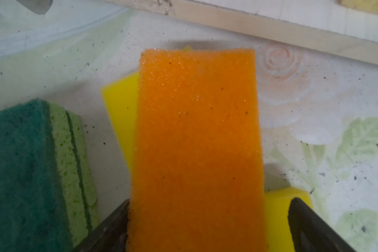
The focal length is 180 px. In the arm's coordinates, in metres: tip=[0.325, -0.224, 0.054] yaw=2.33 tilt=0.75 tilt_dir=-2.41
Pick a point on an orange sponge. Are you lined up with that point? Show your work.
Orange sponge: pixel (197, 148)
Where the gripper would land if lowered straight down: (212, 211)
Gap right in the picture ≈ -0.007 m
Gap up in the picture ≈ 0.030 m
Picture right, in the arm's axes = (cos(yaw), sin(yaw)) = (cos(2.33), sin(2.33)) = (-0.688, 0.725)
Picture up, in the arm's axes = (-sin(yaw), cos(yaw)) = (-0.725, -0.688)
Move = gap right × picture right + gap up × picture up = -0.007 × (-0.688, 0.725) + 0.030 × (-0.725, -0.688) = (-0.017, -0.026) m
Goal = tip + move = (0.325, -0.224) + (-0.017, -0.026) = (0.308, -0.250) m
Distance to move = √((-0.017)² + (-0.026)²) = 0.031 m
Lined up (within 0.02 m)? 0.031 ≥ 0.02, so no
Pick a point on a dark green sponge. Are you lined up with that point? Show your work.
Dark green sponge: pixel (9, 175)
Where the gripper would land if lowered straight down: (212, 211)
Gap right in the picture ≈ -0.112 m
Gap up in the picture ≈ 0.018 m
Picture right, in the arm's axes = (cos(yaw), sin(yaw)) = (cos(2.33), sin(2.33)) = (-0.688, 0.725)
Picture up, in the arm's axes = (-sin(yaw), cos(yaw)) = (-0.725, -0.688)
Move = gap right × picture right + gap up × picture up = -0.112 × (-0.688, 0.725) + 0.018 × (-0.725, -0.688) = (0.064, -0.094) m
Goal = tip + move = (0.325, -0.224) + (0.064, -0.094) = (0.389, -0.318) m
Distance to move = √(0.064² + (-0.094)²) = 0.114 m
Lined up (within 0.02 m)? 0.114 ≥ 0.02, so no
